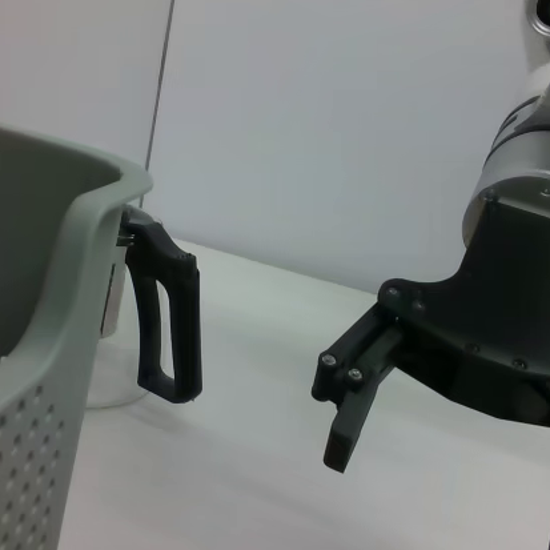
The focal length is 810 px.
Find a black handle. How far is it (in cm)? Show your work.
Position in the image: (155, 259)
Endpoints: (156, 223), (178, 403)
Span in the image = √((178 - 156)² + (403 - 223)²) = 181 px
Real span ≈ 10.9 cm
Depth = focal length · real span / span in the image = 810 · 10.9 / 181 = 48.8 cm
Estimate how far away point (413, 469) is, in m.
0.513
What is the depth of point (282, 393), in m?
0.577
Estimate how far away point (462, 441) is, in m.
0.565
